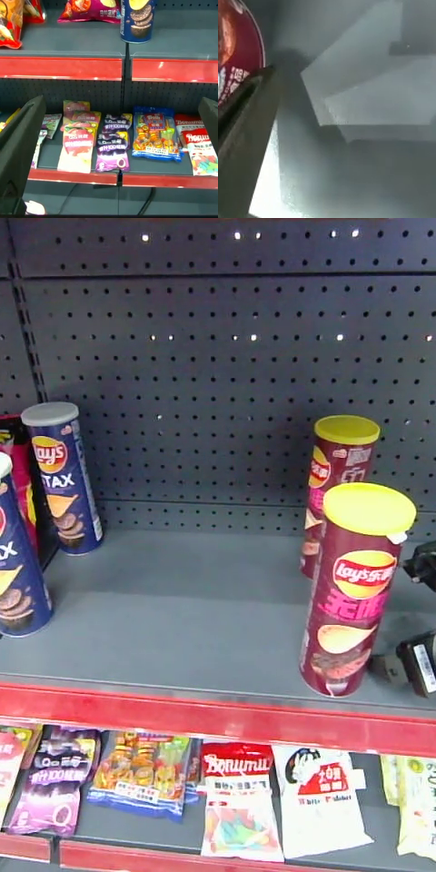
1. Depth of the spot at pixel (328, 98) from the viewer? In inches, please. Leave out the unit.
5.5
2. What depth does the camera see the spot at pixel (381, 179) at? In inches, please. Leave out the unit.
5.4
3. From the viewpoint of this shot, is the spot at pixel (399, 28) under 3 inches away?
no
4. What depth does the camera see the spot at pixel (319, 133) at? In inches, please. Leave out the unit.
5.5
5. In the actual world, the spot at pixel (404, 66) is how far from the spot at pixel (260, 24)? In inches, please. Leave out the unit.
2.2
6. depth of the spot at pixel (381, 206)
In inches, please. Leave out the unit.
5.3
